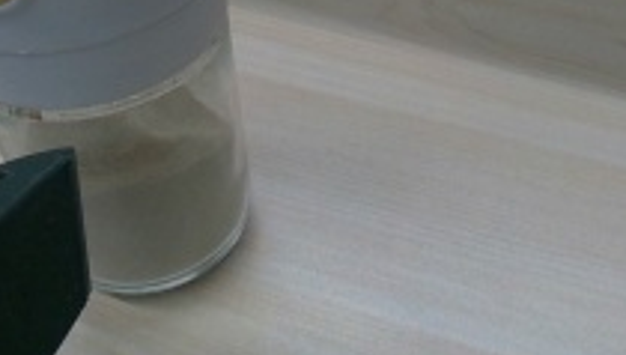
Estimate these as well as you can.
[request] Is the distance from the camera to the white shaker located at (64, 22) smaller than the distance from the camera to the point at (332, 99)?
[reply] yes
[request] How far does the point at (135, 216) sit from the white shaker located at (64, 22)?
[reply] 70 millimetres
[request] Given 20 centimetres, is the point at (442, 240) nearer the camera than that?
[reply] no
